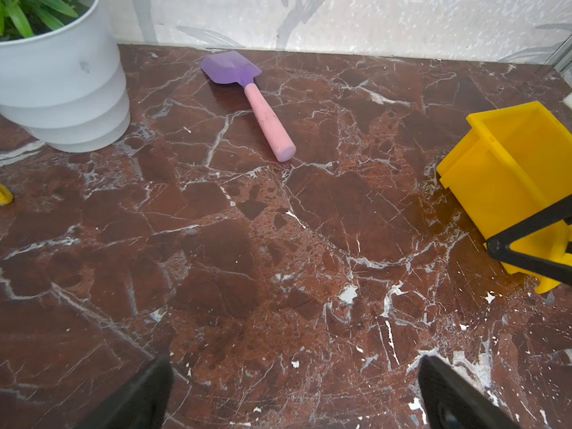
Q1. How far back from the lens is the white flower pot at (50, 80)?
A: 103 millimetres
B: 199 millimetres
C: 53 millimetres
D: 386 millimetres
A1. B

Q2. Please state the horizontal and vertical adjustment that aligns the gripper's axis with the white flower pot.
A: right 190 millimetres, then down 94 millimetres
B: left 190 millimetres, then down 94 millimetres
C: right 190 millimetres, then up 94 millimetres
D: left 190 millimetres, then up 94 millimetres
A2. D

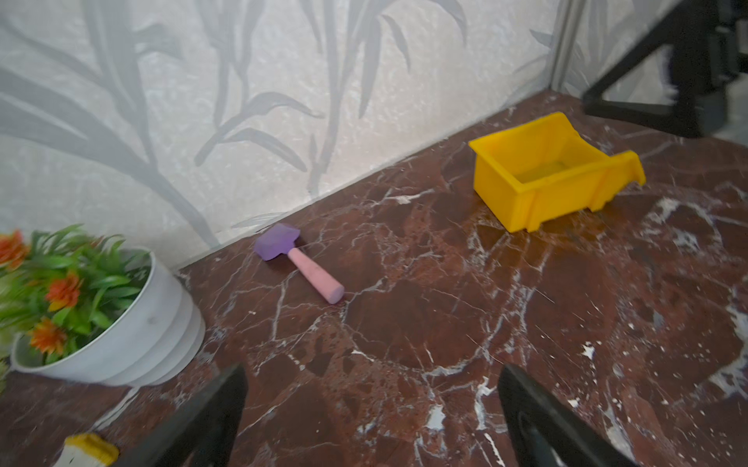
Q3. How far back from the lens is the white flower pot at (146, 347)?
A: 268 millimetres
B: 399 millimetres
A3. A

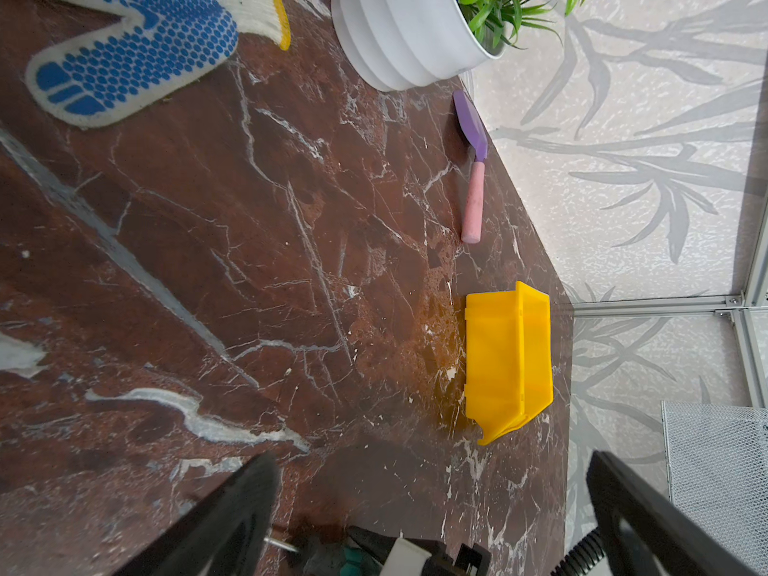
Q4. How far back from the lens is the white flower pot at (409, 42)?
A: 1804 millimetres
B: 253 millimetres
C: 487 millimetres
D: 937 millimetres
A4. B

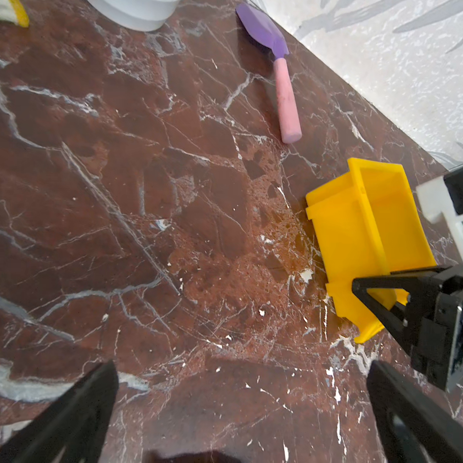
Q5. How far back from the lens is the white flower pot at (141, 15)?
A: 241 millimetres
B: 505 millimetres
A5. A

